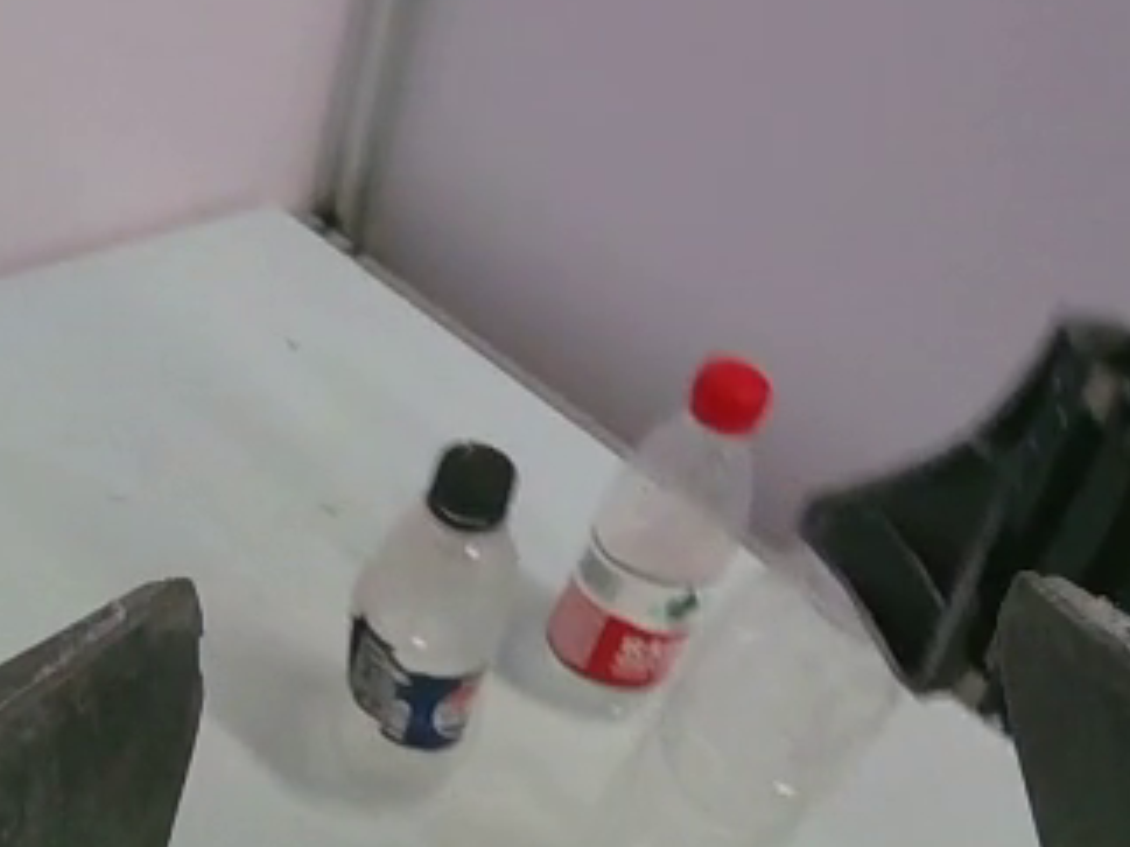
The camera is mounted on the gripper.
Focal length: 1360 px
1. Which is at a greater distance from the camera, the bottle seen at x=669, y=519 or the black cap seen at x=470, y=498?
The bottle, by depth.
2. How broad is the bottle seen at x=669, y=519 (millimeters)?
Something like 59mm.
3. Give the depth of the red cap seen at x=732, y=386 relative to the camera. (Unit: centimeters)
Maybe 54.2cm.
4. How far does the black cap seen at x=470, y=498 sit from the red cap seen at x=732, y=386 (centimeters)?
Around 12.2cm.
